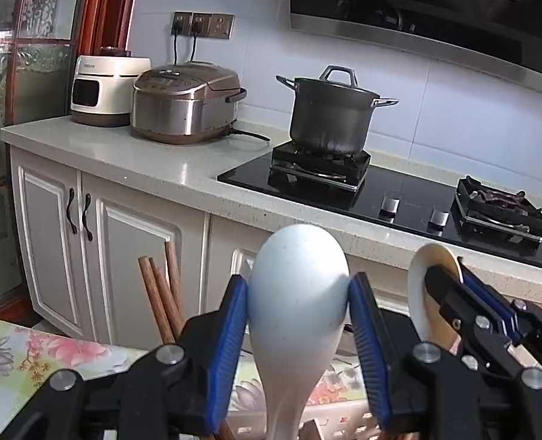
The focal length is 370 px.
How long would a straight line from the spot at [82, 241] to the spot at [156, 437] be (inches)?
38.2 inches or so.

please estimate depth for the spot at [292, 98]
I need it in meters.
The camera is 1.156 meters from the spot at [292, 98].

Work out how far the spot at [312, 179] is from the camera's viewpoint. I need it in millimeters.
Approximately 819 millimeters.

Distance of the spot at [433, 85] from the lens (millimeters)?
Close to 985 millimeters.

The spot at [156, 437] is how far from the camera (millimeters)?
I'd estimate 59 millimeters.

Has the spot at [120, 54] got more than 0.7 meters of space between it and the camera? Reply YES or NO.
YES

